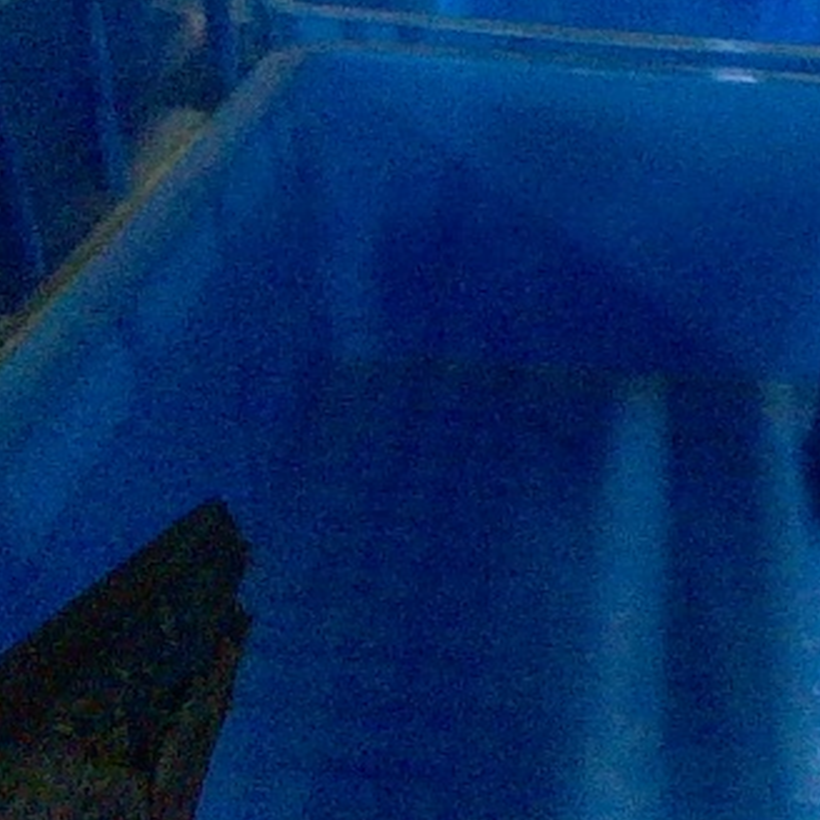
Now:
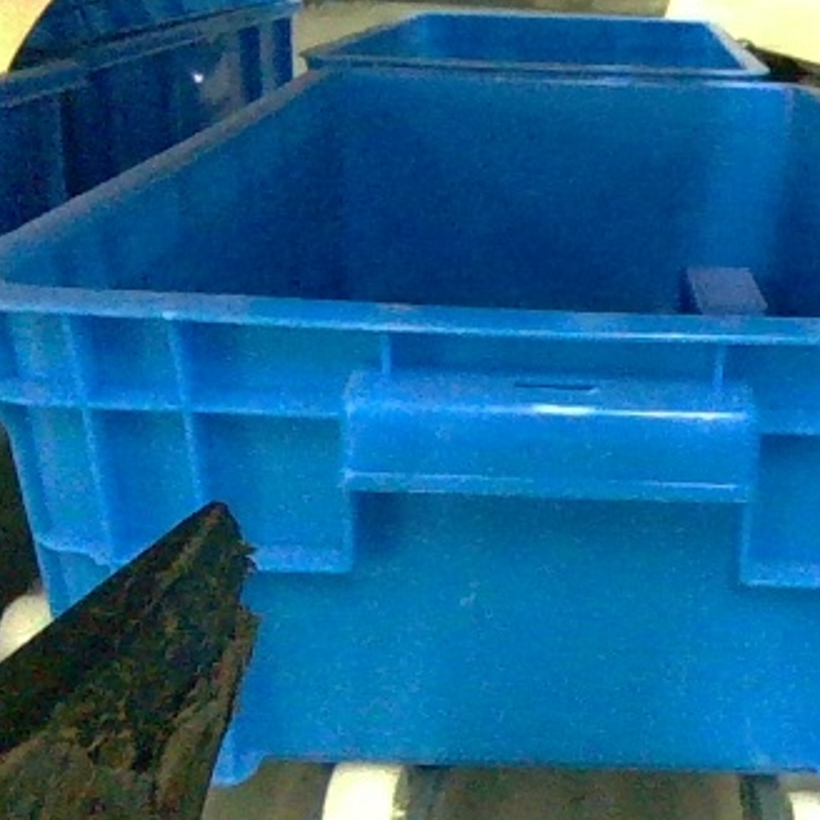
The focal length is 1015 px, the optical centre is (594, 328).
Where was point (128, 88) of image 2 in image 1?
[15, 38]
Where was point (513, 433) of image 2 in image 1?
out of view
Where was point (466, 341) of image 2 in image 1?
out of view
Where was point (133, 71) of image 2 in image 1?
[22, 11]
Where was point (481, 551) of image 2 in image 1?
out of view
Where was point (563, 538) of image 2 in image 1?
out of view
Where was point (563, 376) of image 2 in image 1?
out of view
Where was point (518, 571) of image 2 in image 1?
out of view
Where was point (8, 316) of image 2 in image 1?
out of view
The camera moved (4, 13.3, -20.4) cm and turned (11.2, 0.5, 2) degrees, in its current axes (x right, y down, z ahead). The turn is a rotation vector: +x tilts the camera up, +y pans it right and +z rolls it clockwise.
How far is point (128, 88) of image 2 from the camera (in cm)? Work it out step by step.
In image 1: (15, 38)
Lens distortion: small
Corrected for the turn = (15, 38) rotated by (-11.2, -0.5, -2) degrees = (17, 262)
Parallax in y = 262 − 88 = 174 px
Pixels from centre = 262 − 328 = -66 px
Depth = (focal length × move down − pixels from centre × move ahead) / parallax = (1015 × 13.3 − (-66) × (-20.4)) / 174 = (13499.5 − 1346.4) / 174 = 12153.1 / 174 = 69.8 cm
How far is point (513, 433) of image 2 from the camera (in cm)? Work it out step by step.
In image 1: out of view, so can't triangulate
Estimated depth ≈ 24.4 cm
